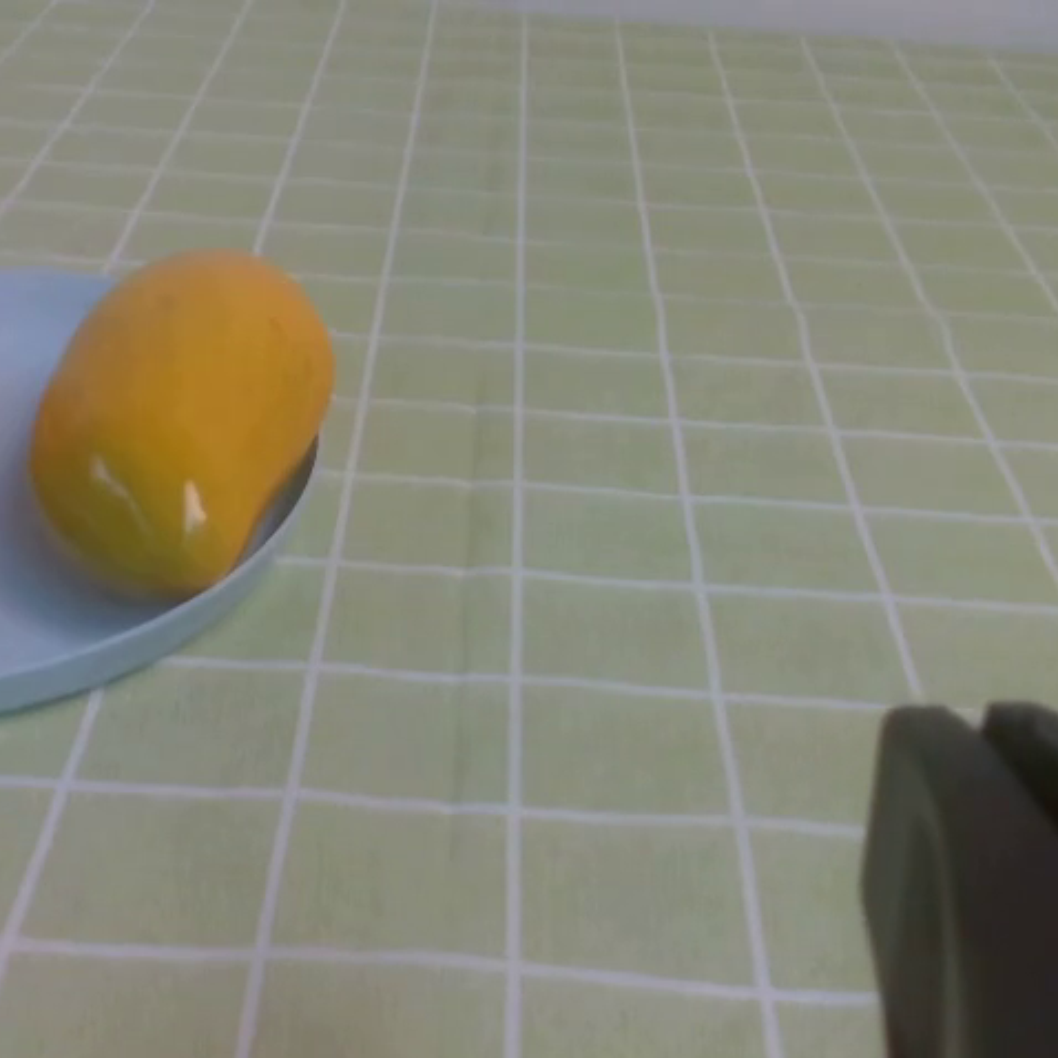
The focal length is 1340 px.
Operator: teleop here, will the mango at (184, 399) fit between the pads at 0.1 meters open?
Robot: Yes
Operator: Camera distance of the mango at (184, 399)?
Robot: The mango at (184, 399) lies at roughly 0.322 meters from the camera.
